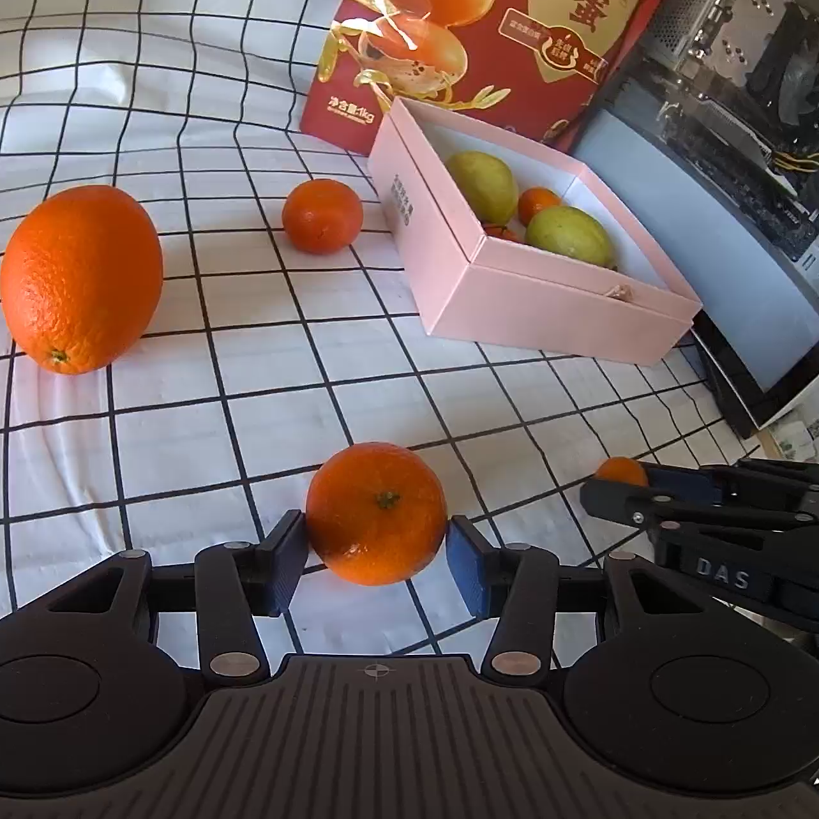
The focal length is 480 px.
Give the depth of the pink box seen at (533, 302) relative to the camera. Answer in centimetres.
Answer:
around 24.3 centimetres
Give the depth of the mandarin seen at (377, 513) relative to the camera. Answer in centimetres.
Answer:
around 12.9 centimetres
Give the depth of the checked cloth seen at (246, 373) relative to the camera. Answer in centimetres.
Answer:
around 20.3 centimetres
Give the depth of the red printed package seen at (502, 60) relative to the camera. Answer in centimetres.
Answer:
around 29.6 centimetres
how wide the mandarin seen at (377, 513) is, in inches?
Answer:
around 1.6 inches
